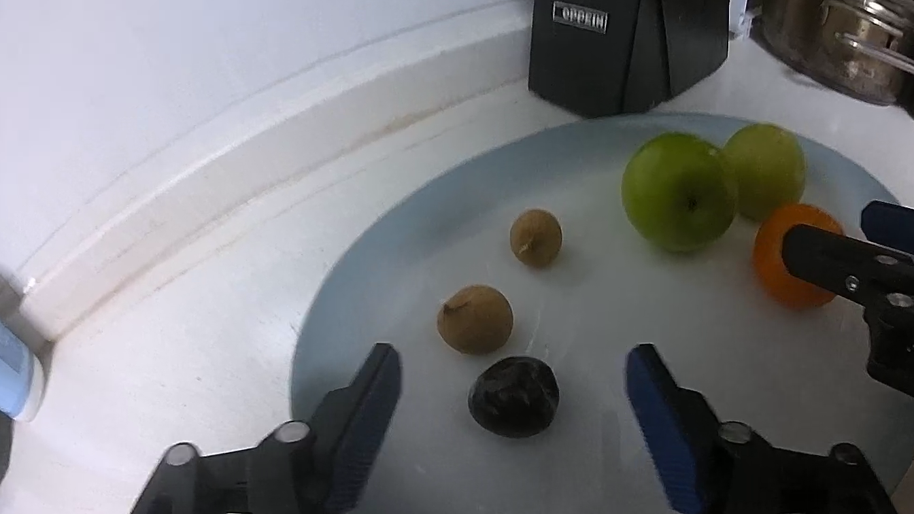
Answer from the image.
If you number the objects in this photo along a horizontal line so that the orange at pixel (768, 258) gets a smaller number than the dark wrinkled fruit at pixel (514, 404), do you start counting from the left or right? right
Numbering the items starting from the image's right edge, which gets number 1, the orange at pixel (768, 258) or the dark wrinkled fruit at pixel (514, 404)? the orange
To drag a selection box from the center of the orange at pixel (768, 258) to the center of the dark wrinkled fruit at pixel (514, 404) in top-origin pixel coordinates, would the y displacement be positive or negative? positive
